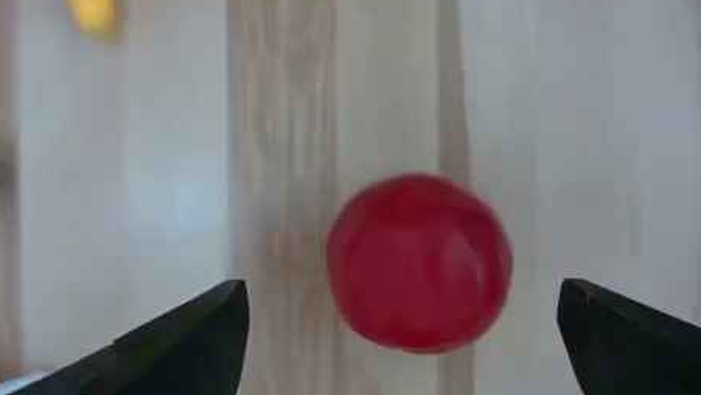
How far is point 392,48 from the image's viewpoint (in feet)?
0.722

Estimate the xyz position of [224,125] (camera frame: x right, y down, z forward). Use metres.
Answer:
(-0.054, -0.031, 0.217)

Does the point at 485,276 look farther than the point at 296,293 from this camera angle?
No

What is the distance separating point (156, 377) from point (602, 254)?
209 millimetres

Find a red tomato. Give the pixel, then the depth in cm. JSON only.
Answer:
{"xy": [418, 262], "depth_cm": 16.8}

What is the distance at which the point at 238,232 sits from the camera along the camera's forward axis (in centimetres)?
21.6

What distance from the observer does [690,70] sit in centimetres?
22.6

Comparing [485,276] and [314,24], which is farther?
[314,24]

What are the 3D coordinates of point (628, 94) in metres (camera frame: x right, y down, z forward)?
(0.125, -0.046, 0.225)

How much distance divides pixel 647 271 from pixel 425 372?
4.36 inches

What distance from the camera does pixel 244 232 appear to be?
0.216 m

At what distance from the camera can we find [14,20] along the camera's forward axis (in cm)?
21.3

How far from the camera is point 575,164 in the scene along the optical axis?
0.223 meters

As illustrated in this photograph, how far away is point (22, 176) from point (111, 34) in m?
0.070

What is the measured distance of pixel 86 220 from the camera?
0.213 m

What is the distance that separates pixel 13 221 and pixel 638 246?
27.2 cm

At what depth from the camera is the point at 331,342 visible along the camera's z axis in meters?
0.217

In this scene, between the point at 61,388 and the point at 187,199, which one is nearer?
the point at 61,388
